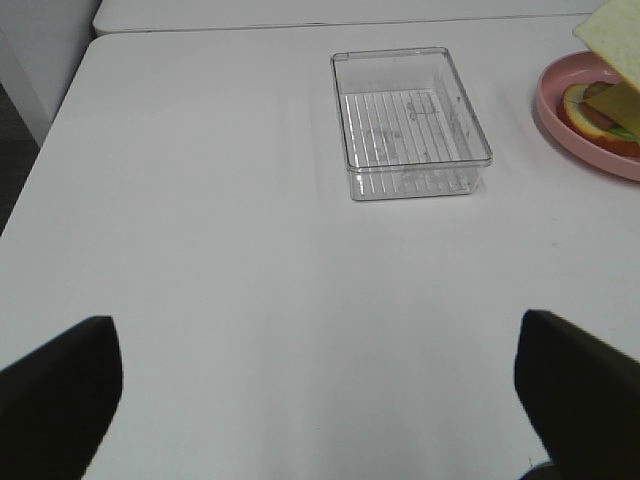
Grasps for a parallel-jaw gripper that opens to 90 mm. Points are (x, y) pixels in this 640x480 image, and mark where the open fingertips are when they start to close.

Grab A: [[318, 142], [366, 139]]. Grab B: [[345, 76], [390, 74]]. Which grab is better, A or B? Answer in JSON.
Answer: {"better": "A", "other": "too_narrow"}

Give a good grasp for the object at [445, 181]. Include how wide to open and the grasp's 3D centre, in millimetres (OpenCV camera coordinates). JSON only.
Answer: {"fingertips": [[331, 137], [352, 135]], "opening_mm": 23, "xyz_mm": [26, -88, 531]}

